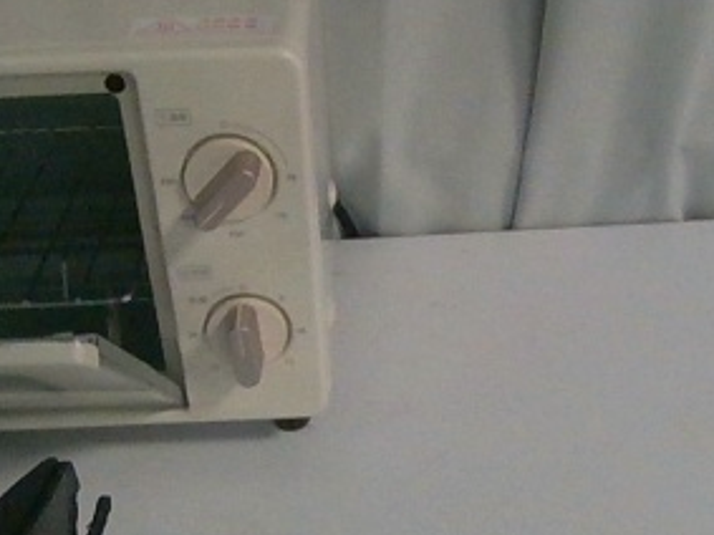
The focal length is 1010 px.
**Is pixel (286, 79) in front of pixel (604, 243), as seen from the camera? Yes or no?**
Yes.

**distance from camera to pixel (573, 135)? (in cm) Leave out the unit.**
60.5

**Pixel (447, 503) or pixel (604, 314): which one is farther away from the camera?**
pixel (604, 314)

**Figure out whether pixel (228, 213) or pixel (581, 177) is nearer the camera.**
pixel (228, 213)

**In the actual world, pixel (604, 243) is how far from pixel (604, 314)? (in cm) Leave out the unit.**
7.7

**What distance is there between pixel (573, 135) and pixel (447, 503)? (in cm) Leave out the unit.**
25.5

